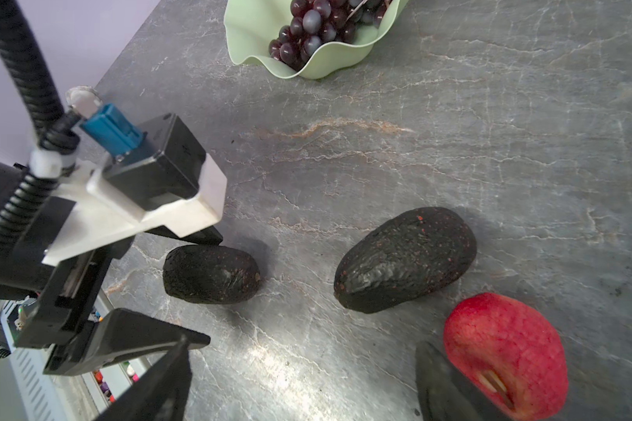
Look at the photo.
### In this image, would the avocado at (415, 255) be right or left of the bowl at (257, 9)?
right

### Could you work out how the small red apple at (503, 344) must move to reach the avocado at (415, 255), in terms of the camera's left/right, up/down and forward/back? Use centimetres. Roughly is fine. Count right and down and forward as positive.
(-3, -3, +3)

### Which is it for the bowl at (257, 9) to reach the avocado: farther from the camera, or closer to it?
closer

